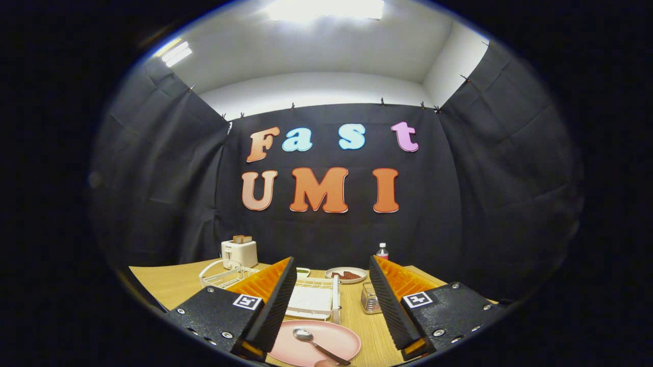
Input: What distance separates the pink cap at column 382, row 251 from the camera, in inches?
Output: Estimated at 26.5 inches.
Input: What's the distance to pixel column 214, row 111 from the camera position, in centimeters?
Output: Roughly 103.9 centimeters from the viewpoint.
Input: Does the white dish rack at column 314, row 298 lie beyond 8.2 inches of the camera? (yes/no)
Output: Yes
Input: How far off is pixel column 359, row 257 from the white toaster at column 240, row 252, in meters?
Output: Just about 0.610 meters.
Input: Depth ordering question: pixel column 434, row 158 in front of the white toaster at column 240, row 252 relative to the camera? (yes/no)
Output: No
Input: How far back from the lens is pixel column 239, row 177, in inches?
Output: That's 42.2 inches.
